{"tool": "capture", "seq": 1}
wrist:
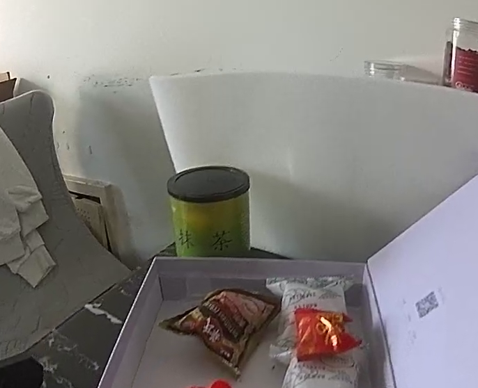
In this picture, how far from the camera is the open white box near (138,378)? 14.0 inches
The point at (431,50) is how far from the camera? 20.8 inches
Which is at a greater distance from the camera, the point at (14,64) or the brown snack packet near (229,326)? the point at (14,64)
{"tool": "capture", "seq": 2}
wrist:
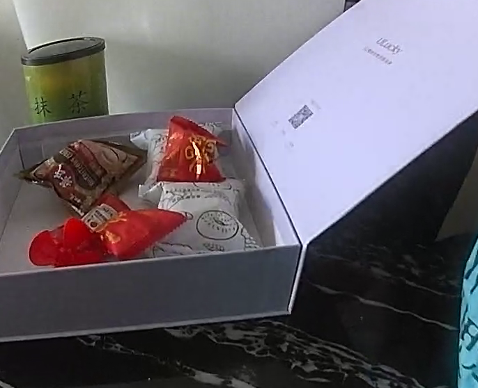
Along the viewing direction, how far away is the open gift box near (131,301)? 9.5 inches
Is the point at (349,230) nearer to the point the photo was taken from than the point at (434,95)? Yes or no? no
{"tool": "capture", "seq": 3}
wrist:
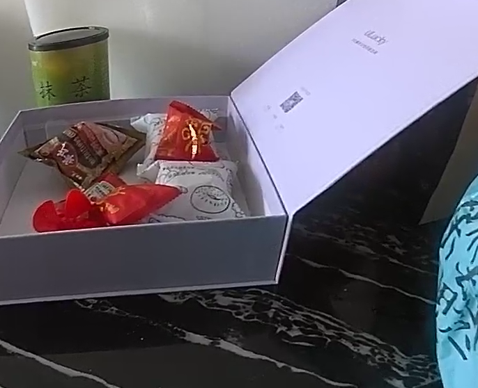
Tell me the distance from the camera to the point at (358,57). 12.7 inches
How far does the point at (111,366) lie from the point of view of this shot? 9.0 inches
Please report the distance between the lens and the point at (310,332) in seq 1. 12.8 inches
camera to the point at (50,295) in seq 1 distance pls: 34.6 inches
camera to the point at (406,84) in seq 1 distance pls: 14.1 inches
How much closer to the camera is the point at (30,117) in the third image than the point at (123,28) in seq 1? 17.0 inches
